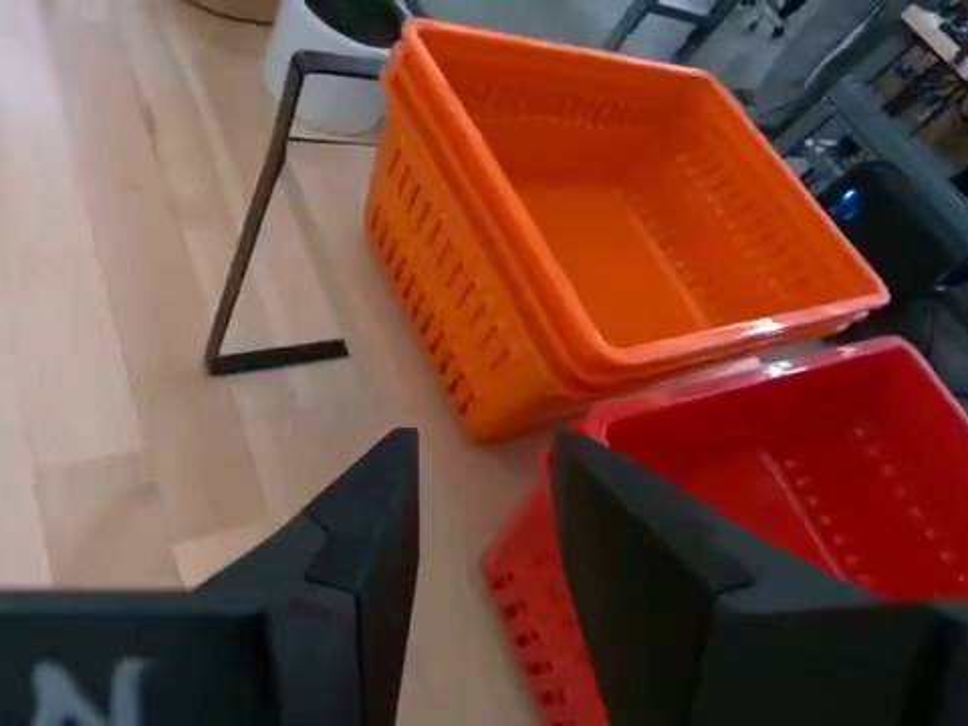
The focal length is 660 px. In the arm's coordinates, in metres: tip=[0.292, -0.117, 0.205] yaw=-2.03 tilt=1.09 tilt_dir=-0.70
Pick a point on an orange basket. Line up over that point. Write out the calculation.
Orange basket: pixel (527, 220)
Spot straight below the gripper: (218, 717)
Offset right in the picture ≈ 0.015 m
Offset up in the picture ≈ 0.071 m
Picture right, in the arm's axes = (cos(yaw), sin(yaw)) = (cos(-2.03), sin(-2.03)) = (-0.443, -0.896)
Picture up, in the arm's axes = (-sin(yaw), cos(yaw)) = (0.896, -0.443)
Move = offset right · picture right + offset up · picture up = 0.015 · (-0.443, -0.896) + 0.071 · (0.896, -0.443) = (0.057, -0.045) m
Goal = tip + move = (0.292, -0.117) + (0.057, -0.045) = (0.349, -0.162) m
Length of the move = √(0.057² + (-0.045)²) = 0.073 m
Lined up before the move (within 0.02 m)? 0.073 ≥ 0.02, so no
